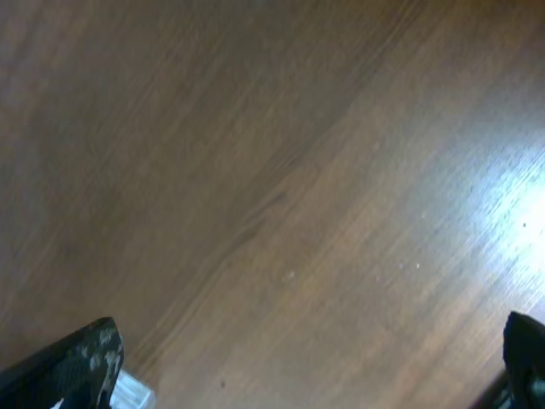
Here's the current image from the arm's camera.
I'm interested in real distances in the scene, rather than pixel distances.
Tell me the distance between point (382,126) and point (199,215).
21.8 centimetres
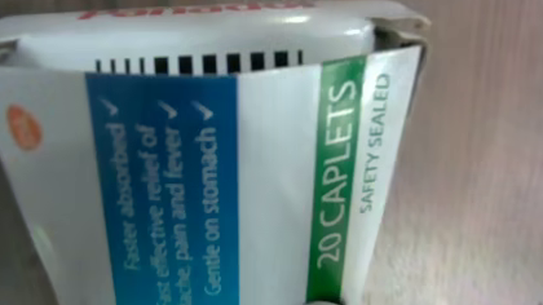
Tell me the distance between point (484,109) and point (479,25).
2.3 centimetres
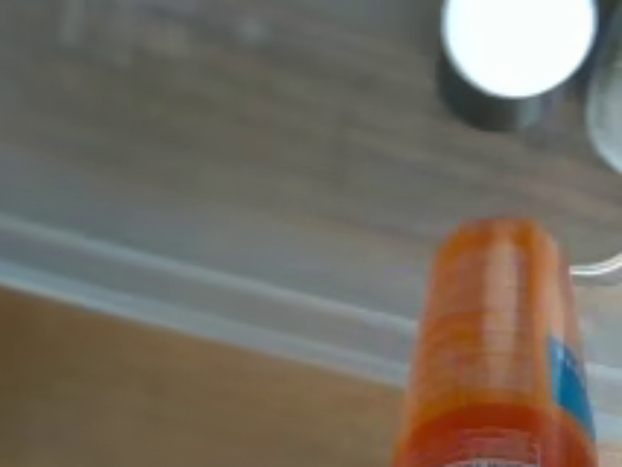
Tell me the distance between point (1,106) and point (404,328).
15.3 centimetres
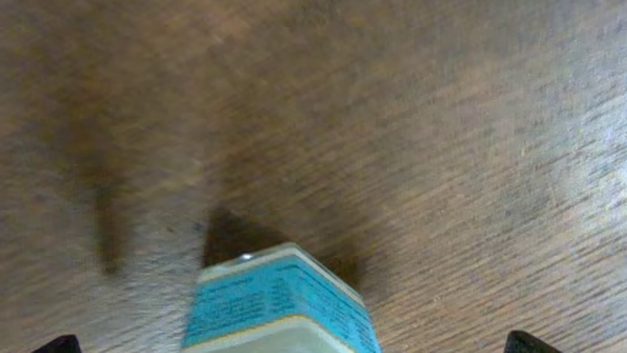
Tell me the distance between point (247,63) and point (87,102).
3.6 centimetres
